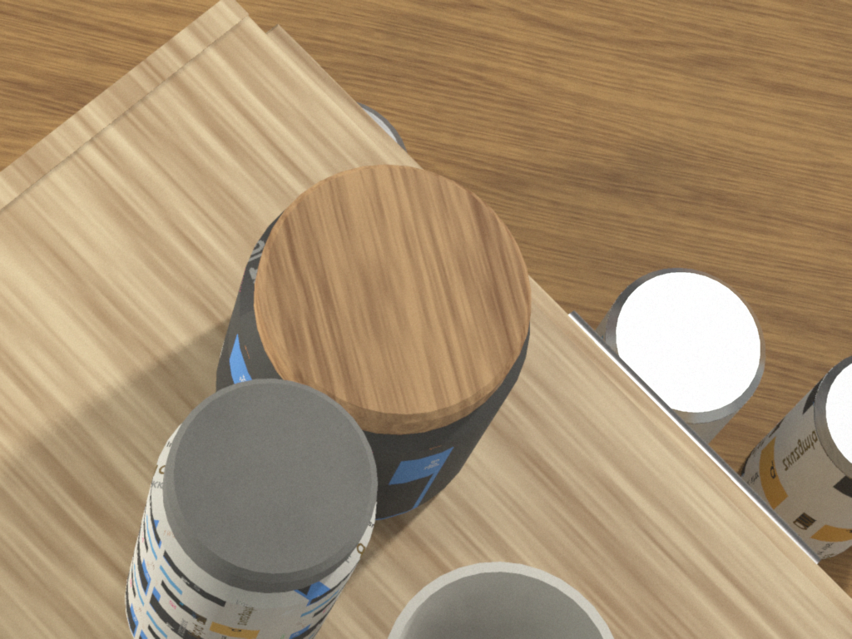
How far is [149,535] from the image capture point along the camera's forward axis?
687mm

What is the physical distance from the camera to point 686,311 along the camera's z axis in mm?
1105

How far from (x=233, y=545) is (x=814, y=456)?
0.496m

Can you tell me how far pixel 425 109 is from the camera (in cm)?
124.1

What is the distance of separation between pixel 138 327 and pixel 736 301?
14.81 inches

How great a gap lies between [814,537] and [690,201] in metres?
0.193

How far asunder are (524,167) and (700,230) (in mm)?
94

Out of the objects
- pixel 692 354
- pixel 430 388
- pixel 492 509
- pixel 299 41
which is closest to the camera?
pixel 430 388

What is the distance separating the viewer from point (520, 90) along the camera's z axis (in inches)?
49.38

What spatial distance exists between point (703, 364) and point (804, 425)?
0.053 meters

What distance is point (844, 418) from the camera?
1086 mm

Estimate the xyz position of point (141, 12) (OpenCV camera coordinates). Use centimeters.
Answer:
(-14.2, -15.3, 123.2)

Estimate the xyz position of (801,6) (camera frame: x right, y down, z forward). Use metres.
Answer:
(0.198, -0.165, 1.302)

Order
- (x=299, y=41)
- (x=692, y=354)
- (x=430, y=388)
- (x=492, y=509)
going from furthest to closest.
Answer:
(x=299, y=41), (x=692, y=354), (x=492, y=509), (x=430, y=388)

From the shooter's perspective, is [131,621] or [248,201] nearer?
[131,621]

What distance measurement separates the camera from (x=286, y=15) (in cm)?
124.6

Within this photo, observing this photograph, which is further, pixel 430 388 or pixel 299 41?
pixel 299 41

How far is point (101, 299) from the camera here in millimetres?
818

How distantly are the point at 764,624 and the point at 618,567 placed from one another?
5.2cm

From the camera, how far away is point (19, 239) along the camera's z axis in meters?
0.820

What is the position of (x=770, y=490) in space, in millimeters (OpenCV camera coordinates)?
(161, 80, 1151)

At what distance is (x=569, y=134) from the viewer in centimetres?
125.0
